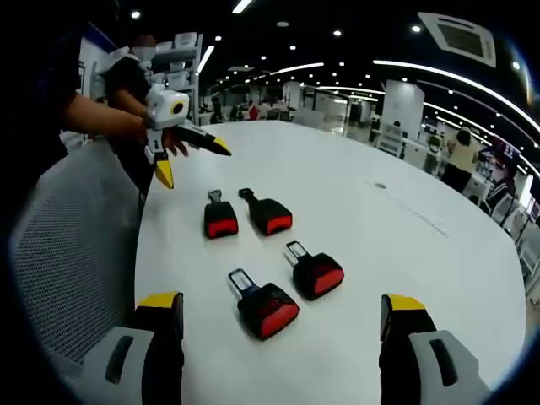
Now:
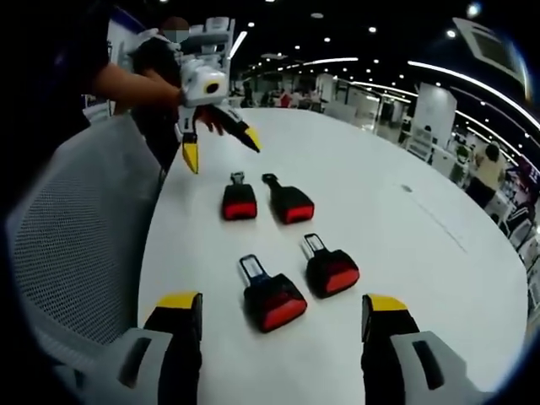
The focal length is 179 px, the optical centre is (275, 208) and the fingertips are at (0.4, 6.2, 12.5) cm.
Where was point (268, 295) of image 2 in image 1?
[260, 305]
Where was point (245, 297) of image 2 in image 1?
[239, 309]
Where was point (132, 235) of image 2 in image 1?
[119, 262]
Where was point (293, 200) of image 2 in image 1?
[271, 212]
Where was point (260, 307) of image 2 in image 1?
[254, 316]
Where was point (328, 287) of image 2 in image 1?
[316, 289]
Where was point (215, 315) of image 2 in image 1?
[212, 328]
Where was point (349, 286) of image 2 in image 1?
[335, 286]
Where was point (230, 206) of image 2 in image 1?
[212, 224]
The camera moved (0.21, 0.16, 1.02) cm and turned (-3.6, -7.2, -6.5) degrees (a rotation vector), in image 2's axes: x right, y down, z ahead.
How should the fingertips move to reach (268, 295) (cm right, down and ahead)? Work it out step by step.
In image 1: (260, 305)
Lens distortion: too large to triangulate
Estimated depth ≈ 15.1 cm
Right of the camera ≈ -0.7 cm
Down from the camera ≈ 8.0 cm
From the fingertips = (right, down, depth) - fingertips = (-0.7, 8.0, 15.1) - (0.4, 6.2, 12.5) = (-1.1, 1.8, 2.6) cm
Between the fingers? no
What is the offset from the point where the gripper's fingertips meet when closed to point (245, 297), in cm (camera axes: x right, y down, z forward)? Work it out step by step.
In image 1: (239, 309)
Lens distortion: too large to triangulate
Estimated depth ≈ 16.2 cm
Right of the camera ≈ -3.1 cm
Down from the camera ≈ 8.9 cm
From the fingertips = (right, down, depth) - fingertips = (-3.1, 8.9, 16.2) - (0.4, 6.2, 12.5) = (-3.5, 2.7, 3.7) cm
Between the fingers? no
